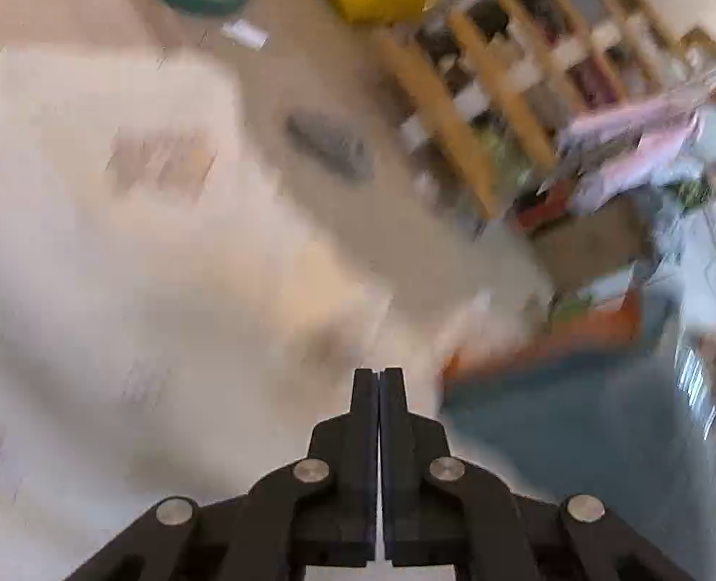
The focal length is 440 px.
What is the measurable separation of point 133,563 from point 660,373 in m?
0.279

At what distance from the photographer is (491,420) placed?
320 mm

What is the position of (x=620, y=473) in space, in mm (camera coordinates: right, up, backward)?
(194, -142, -269)

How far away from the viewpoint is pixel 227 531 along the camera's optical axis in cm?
6.7

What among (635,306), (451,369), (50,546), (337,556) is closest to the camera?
(337,556)

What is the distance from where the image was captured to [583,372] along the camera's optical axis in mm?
263

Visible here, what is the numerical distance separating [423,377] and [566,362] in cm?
12.4

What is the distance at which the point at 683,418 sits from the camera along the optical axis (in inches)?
8.92

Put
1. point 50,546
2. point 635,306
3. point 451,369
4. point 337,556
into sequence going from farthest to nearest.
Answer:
point 451,369
point 635,306
point 50,546
point 337,556

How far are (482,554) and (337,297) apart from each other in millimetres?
282

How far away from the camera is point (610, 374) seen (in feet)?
0.807

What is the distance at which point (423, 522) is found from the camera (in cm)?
6.8

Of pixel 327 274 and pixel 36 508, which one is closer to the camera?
pixel 36 508

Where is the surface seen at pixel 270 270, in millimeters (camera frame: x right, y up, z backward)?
(-61, 13, -306)

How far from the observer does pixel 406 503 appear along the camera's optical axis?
0.072 meters

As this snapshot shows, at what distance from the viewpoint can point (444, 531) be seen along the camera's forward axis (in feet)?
0.216

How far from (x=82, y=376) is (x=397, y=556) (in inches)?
8.19

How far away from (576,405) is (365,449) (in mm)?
234

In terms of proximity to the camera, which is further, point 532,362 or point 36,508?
point 532,362

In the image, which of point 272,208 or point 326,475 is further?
point 272,208

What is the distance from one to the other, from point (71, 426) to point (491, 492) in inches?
8.64

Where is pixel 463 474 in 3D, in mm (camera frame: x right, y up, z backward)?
(19, -34, -75)

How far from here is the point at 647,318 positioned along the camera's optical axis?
0.791ft
